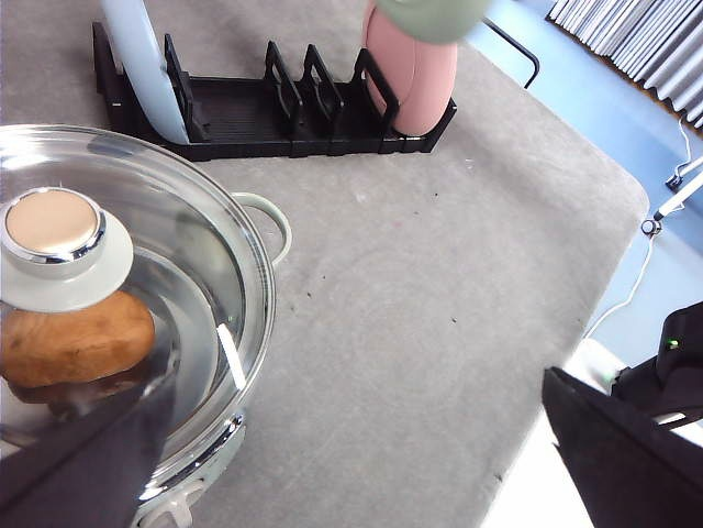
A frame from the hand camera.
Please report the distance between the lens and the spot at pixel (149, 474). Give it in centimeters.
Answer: 11
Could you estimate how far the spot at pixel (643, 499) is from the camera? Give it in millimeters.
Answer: 82
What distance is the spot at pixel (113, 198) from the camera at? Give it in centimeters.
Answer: 37
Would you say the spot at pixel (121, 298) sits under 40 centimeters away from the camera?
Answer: yes
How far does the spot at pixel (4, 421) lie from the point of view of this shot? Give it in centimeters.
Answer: 33
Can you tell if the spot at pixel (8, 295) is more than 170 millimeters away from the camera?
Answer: yes
